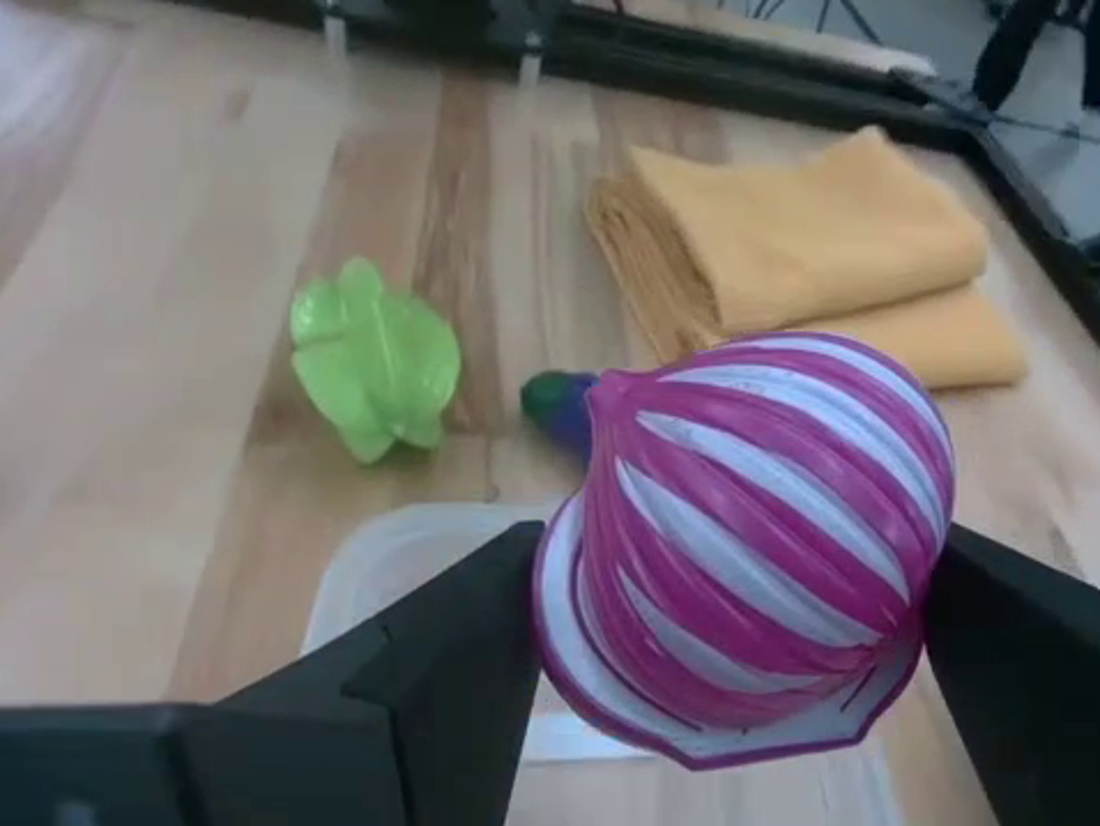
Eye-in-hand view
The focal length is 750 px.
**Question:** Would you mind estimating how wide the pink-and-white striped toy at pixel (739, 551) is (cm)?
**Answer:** about 4.5 centimeters

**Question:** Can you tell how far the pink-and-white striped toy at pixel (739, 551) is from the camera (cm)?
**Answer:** about 7.9 centimeters

